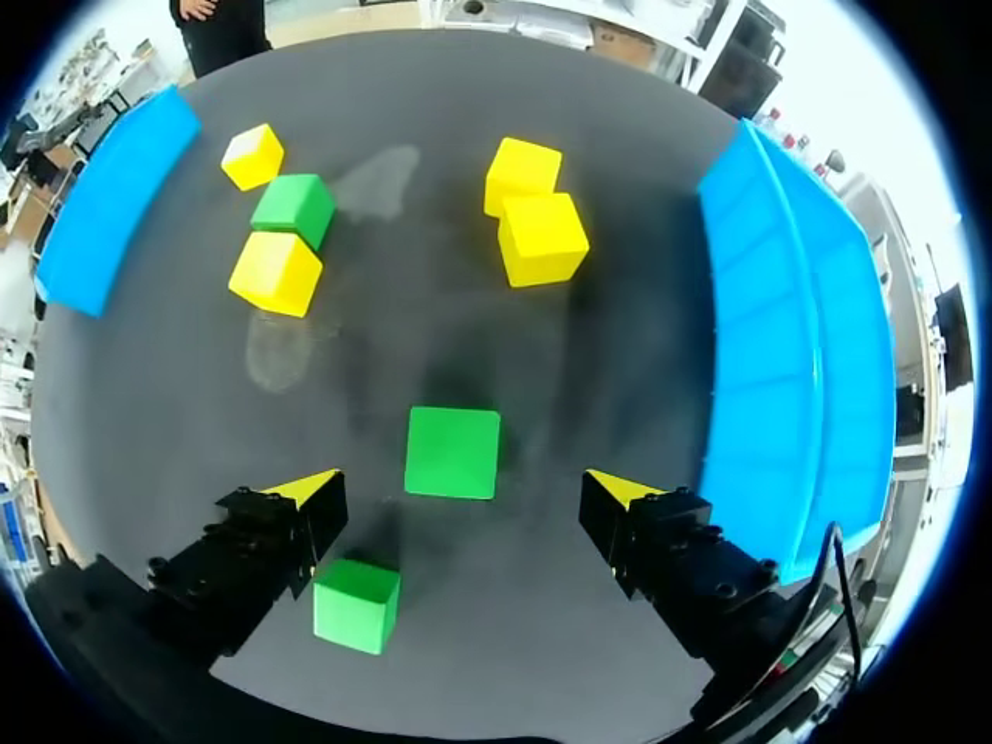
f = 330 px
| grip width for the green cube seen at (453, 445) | 0.028 m. |
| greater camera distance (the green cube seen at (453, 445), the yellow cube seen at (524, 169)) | The yellow cube. |
